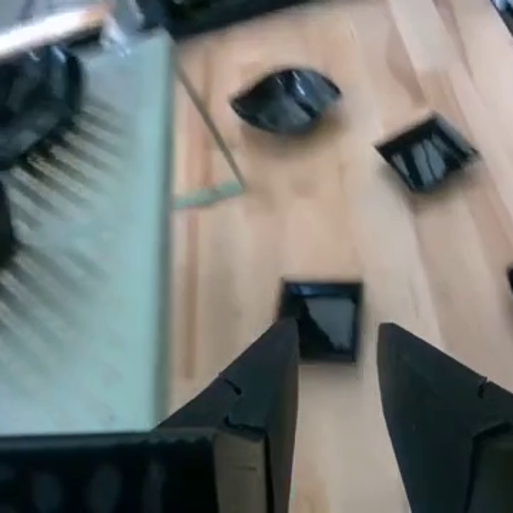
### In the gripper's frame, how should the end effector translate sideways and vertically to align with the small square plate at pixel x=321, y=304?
right: 0.2in, down: 3.4in

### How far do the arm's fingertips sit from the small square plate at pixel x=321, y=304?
8.8in

